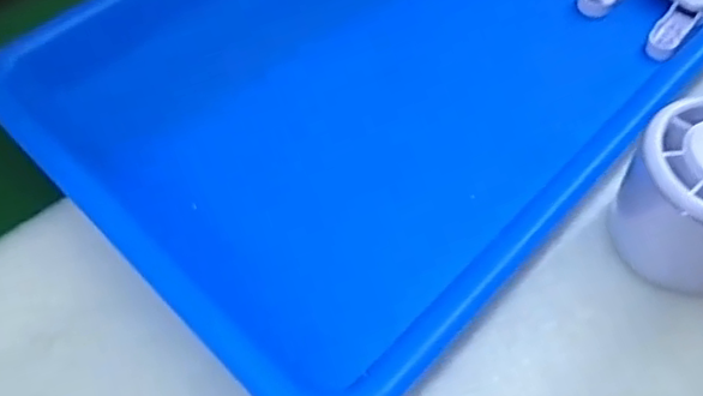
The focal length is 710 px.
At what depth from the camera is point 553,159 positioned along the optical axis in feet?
1.013

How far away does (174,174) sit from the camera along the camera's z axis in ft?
1.023

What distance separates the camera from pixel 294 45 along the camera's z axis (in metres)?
0.385

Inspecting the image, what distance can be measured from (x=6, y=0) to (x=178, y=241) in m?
0.600

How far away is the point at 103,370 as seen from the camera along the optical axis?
11.14 inches

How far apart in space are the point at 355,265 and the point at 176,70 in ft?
0.482

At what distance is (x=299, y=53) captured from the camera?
0.382 m

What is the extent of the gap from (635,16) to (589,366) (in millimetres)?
196

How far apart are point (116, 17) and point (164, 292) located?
0.563 ft

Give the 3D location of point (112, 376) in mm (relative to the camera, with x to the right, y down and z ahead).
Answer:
(-91, 67, 281)

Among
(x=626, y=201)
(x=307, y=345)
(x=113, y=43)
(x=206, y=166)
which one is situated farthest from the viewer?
(x=113, y=43)

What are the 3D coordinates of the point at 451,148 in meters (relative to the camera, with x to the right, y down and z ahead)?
(0.047, -0.024, 0.328)

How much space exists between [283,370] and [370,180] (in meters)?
0.103

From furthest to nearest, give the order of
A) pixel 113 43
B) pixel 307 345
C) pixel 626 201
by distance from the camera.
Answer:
pixel 113 43 → pixel 626 201 → pixel 307 345

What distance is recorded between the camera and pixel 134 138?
0.323 m

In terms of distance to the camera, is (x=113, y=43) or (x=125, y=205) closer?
(x=125, y=205)

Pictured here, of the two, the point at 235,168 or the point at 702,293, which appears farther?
the point at 235,168

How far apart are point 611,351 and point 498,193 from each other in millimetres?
79

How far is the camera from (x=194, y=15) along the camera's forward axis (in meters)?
0.383

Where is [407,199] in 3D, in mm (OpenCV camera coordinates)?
(25, 0, 314)

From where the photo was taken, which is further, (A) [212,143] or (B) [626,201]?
(A) [212,143]

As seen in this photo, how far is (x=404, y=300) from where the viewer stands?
0.918ft

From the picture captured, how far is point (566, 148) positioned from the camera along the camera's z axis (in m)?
0.310
